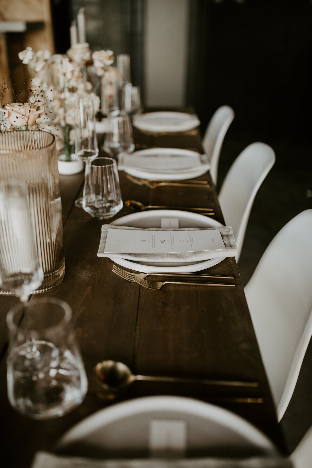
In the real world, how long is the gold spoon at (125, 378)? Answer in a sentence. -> It measures roughly 0.200 m.
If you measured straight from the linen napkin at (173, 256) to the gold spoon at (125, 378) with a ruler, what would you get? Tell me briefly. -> Straight line: 0.263 m.
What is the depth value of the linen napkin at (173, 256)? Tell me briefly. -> 0.917 m, roughly.
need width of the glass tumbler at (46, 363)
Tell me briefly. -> Around 0.083 m across.
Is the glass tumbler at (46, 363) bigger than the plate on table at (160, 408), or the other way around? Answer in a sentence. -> The bigger one is the plate on table.
